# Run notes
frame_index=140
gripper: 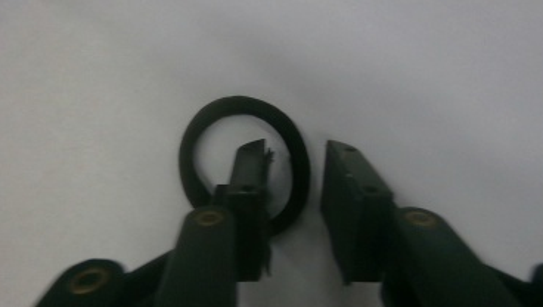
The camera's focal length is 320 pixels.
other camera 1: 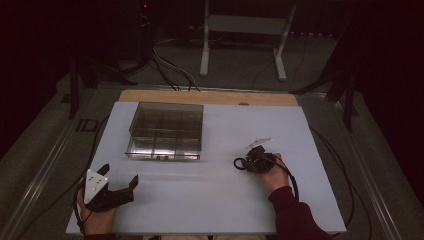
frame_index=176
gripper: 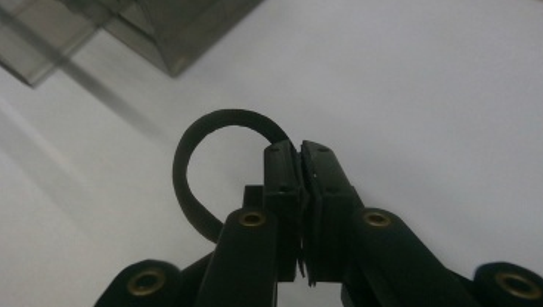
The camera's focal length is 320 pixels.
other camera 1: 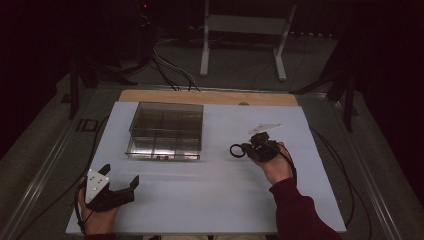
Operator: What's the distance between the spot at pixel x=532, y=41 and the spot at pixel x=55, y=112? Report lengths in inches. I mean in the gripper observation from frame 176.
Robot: ~14.3 inches.
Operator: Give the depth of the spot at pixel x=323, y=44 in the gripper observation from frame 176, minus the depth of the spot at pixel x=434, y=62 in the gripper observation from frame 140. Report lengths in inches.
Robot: 4.7 inches.
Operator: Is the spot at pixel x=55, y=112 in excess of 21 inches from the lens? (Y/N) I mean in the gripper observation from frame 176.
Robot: N.
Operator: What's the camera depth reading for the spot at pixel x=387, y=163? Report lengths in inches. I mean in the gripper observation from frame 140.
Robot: ~4.7 inches.
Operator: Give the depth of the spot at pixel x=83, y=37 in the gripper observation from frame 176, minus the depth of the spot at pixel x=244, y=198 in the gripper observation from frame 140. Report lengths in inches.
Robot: 3.9 inches.
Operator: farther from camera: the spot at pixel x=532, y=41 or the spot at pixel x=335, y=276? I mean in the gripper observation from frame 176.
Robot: The spot at pixel x=532, y=41.
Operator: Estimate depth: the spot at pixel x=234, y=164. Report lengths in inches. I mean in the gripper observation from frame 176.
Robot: ~8.3 inches.
